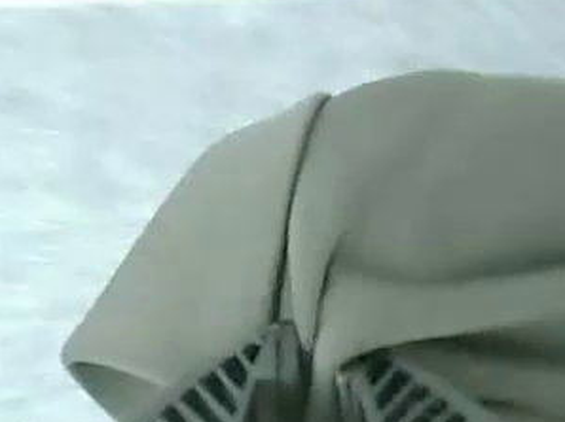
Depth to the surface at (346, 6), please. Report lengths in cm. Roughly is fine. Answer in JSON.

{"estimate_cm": 40}

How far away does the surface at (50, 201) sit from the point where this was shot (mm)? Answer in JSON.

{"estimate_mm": 391}

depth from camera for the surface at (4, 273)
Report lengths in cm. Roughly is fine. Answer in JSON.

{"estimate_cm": 38}

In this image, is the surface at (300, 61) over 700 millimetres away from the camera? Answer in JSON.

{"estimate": false}

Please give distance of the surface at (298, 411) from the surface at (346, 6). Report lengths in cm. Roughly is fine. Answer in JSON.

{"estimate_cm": 30}

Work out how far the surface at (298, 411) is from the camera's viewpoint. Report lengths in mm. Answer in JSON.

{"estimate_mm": 125}

